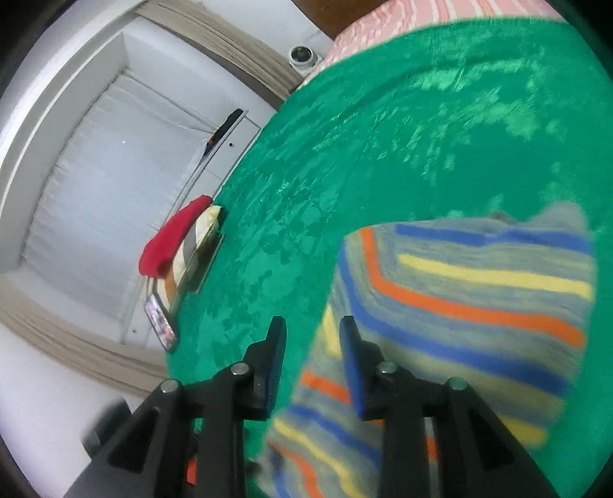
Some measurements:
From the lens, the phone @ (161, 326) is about 50 cm away.
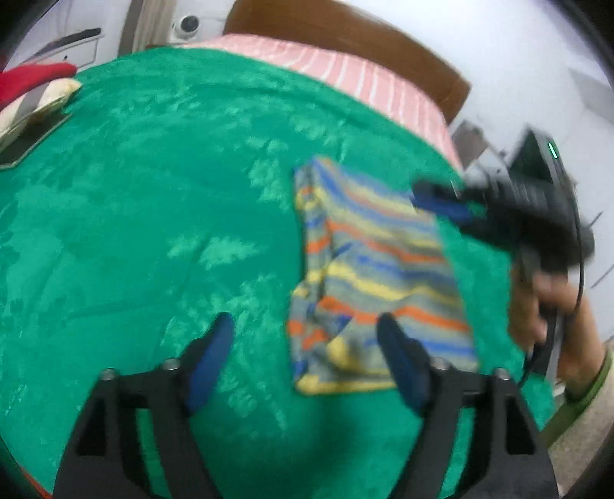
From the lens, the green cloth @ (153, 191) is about 17 cm away.
